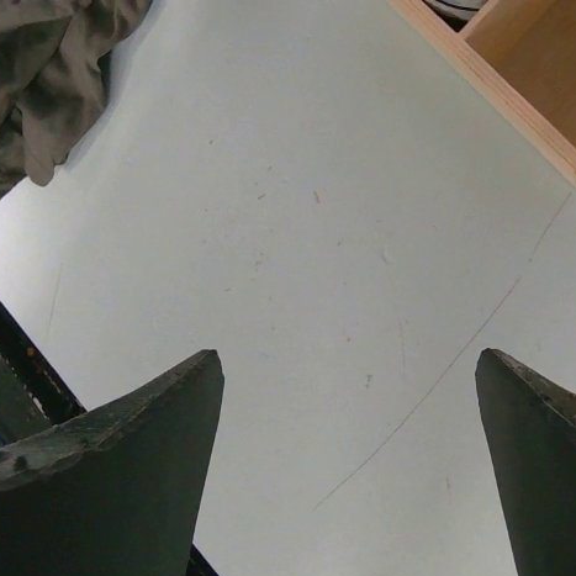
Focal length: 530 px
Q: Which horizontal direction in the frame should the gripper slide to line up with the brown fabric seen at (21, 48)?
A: left
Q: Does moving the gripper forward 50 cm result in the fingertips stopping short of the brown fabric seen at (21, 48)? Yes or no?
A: no
